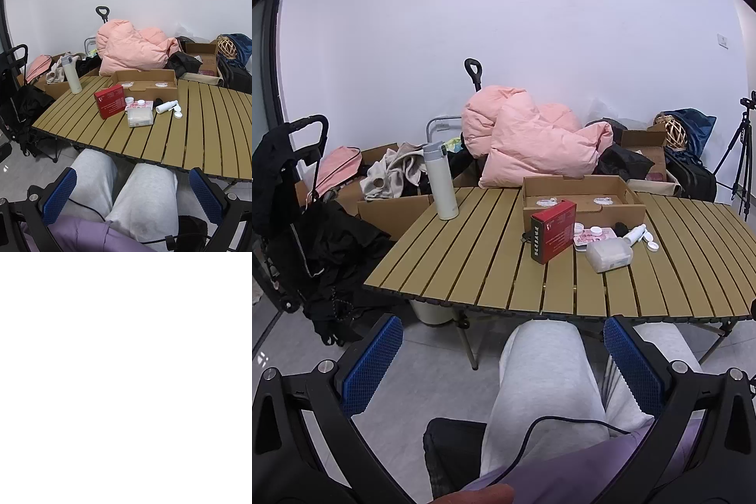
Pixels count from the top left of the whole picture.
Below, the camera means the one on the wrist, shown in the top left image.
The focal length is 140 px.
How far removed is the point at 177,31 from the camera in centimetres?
86.4

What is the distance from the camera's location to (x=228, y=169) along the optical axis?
10.96 inches

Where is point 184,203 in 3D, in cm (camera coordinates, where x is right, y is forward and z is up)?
(33.1, 63.1, -44.5)

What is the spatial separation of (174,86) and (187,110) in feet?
0.560

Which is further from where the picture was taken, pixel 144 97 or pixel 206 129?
pixel 144 97

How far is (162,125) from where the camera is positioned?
43.5 cm

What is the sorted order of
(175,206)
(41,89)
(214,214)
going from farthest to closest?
(41,89)
(175,206)
(214,214)

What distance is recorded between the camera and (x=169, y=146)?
1.222ft

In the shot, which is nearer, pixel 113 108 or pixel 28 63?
pixel 113 108

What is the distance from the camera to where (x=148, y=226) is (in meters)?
0.216

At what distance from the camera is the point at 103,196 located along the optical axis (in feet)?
1.085

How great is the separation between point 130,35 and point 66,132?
666 mm

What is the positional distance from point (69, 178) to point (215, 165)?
35.9cm

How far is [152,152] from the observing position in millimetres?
366

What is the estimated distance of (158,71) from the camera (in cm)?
63.6

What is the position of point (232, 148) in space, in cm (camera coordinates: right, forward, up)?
(32.9, 31.8, -6.9)

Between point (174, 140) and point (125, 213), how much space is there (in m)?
0.251

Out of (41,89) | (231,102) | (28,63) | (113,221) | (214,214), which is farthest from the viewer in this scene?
(28,63)

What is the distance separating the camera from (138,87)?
2.114ft

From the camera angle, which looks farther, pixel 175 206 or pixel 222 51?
pixel 222 51

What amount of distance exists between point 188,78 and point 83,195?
73.8cm

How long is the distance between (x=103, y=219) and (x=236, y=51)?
1.270 meters

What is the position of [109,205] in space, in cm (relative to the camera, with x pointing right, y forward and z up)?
(-5.0, 33.1, -22.4)
